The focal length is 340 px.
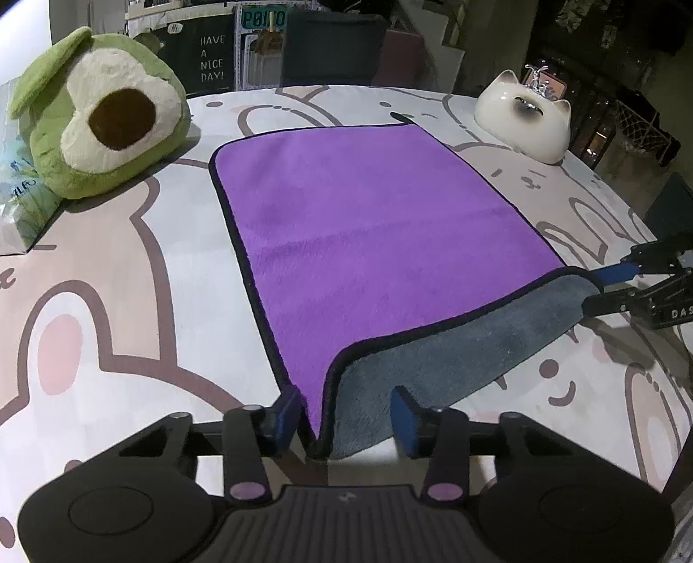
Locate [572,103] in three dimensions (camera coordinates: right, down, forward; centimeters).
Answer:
(183.4, -152.7, 201.2)

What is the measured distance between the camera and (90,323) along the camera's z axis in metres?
0.179

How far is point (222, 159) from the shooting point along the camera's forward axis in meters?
0.309

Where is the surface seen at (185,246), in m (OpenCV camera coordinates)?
(-0.122, -0.029, 0.235)

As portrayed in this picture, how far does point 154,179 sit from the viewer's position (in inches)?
11.24

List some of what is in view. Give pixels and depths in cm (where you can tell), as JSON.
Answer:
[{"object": "white cat-shaped ceramic", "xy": [525, 114], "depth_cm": 43.6}, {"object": "plastic bag", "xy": [11, 199]}, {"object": "green avocado plush", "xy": [101, 114], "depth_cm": 21.5}, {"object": "bunny-print cloth", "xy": [123, 303], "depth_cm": 19.4}, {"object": "purple towel", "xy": [370, 222], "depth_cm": 27.3}]

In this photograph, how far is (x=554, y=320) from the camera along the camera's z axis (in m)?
0.229

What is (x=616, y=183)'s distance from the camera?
176.6 centimetres

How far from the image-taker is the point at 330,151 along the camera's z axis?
0.341 meters

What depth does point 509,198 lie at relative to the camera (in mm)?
361

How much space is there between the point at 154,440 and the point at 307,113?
0.441m

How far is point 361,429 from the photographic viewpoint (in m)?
0.158

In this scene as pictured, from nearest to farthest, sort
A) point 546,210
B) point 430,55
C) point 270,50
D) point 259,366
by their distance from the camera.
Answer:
point 259,366
point 546,210
point 270,50
point 430,55

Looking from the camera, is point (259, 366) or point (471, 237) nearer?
point (259, 366)

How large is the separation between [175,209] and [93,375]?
157mm

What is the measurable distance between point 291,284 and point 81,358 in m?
0.153

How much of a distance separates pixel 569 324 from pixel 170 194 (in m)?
0.370

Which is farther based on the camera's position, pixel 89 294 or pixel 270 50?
pixel 270 50
